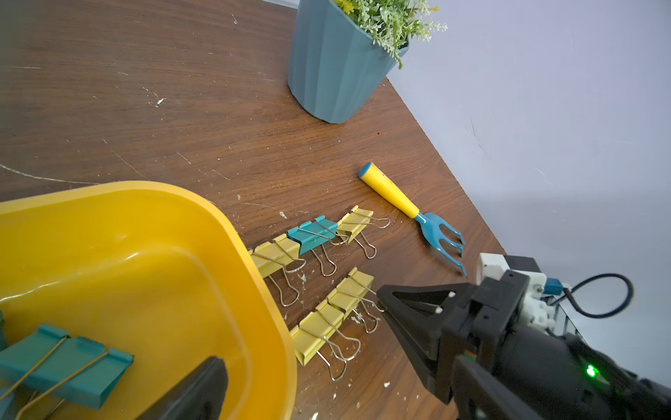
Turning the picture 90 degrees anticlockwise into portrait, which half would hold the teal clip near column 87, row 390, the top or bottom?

Bottom.

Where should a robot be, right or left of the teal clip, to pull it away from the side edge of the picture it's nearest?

Right.

